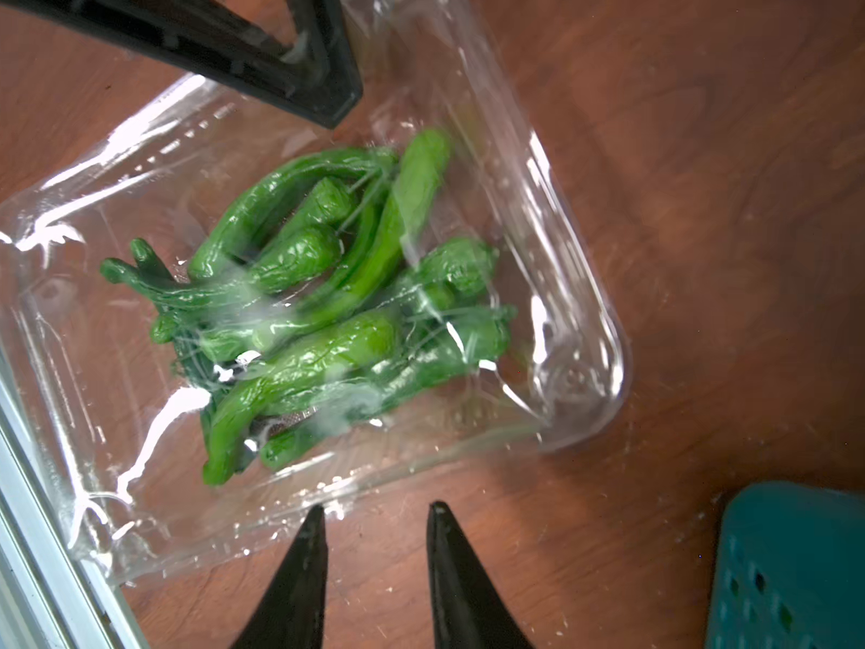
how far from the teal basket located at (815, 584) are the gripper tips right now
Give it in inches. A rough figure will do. Around 4 in.
